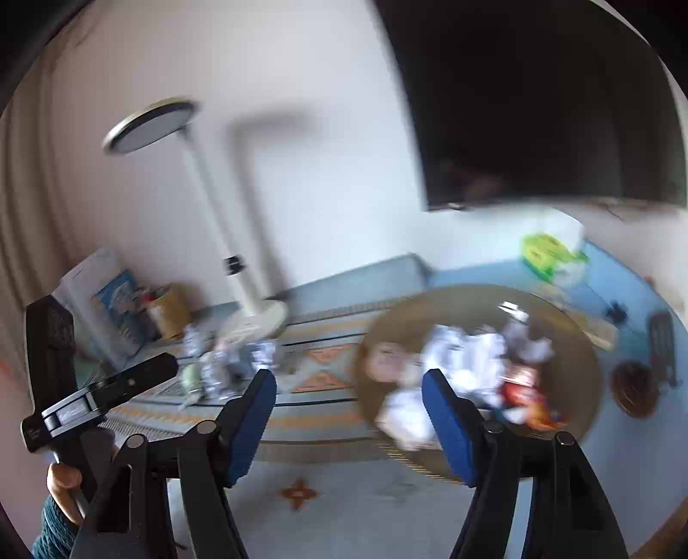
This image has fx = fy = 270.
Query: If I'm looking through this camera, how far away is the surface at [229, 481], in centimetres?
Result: 6.0
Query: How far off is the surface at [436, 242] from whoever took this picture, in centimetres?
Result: 49.9
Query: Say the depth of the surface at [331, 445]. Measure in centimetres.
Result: 26.9
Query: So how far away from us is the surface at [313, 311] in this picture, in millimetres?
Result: 520
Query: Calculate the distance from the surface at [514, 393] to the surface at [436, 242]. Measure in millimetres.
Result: 354
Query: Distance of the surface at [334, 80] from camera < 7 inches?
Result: no
